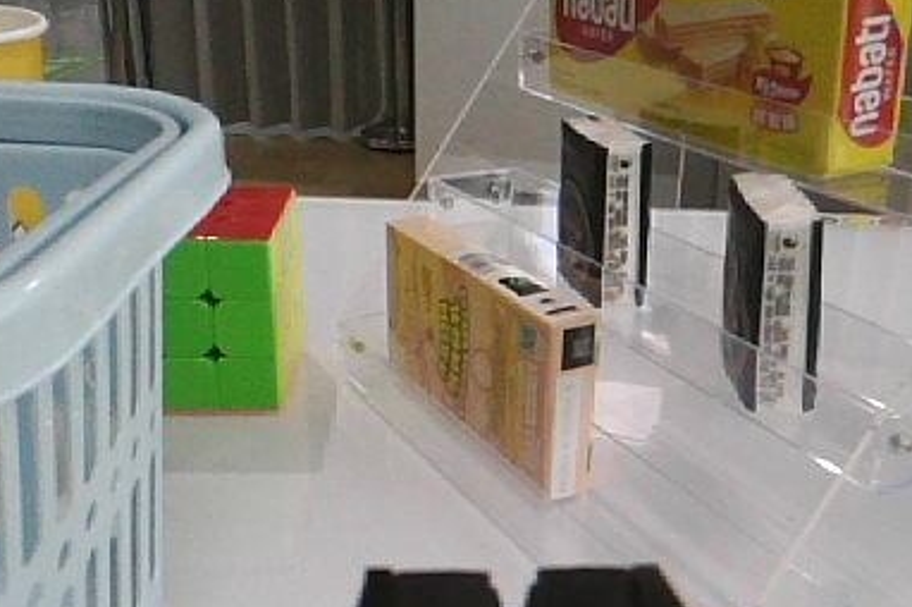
distance the yellow nabati box near [726, 20] and the pale carton near [495, 354]
A rough figure will do.
=> 17cm.
distance the tissue near [774, 295] and the colour cube near [232, 299]
A rough figure will do.
=> 27cm.
Would you say the tissue near [774, 295] is wider than 8.4cm?
=> No.
Who's farther from the camera here, the yellow nabati box near [726, 20] or the tissue near [774, 295]?
=> The yellow nabati box.
